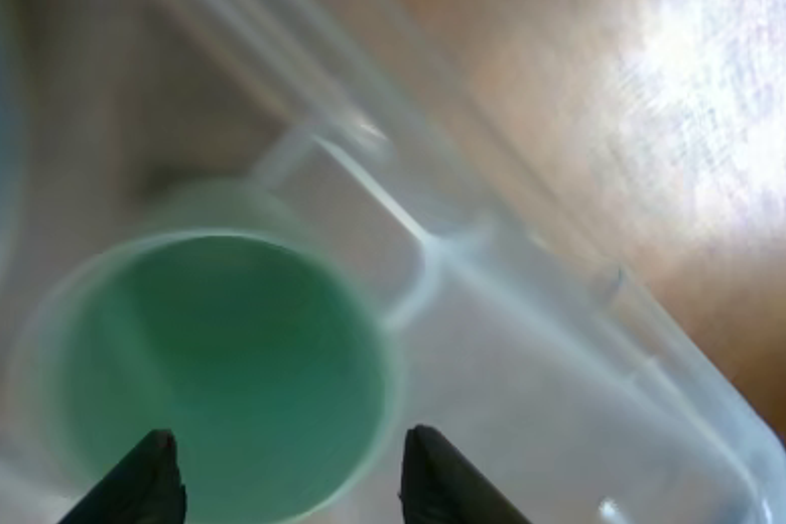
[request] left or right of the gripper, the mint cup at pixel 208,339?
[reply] left
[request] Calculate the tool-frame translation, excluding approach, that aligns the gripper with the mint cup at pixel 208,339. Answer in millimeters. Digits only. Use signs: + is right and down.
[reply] (-29, 56)
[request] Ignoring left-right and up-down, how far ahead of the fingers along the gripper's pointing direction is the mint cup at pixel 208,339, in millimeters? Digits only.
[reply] 110
